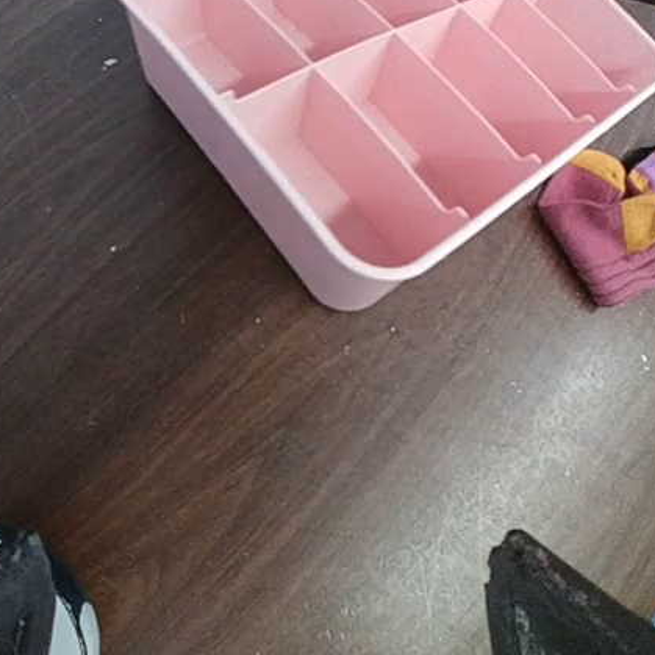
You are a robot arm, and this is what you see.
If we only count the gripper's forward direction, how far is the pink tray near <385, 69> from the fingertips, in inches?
9.7

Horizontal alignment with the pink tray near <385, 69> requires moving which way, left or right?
right

